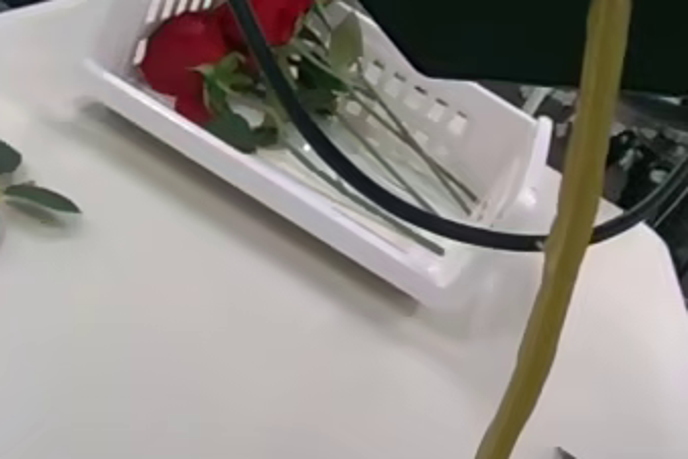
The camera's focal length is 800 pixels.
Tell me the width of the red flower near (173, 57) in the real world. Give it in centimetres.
It's about 5.2 centimetres across.
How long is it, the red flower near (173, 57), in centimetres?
Looks like 8.0 centimetres.
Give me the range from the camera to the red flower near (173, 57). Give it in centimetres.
66.4 centimetres from the camera.
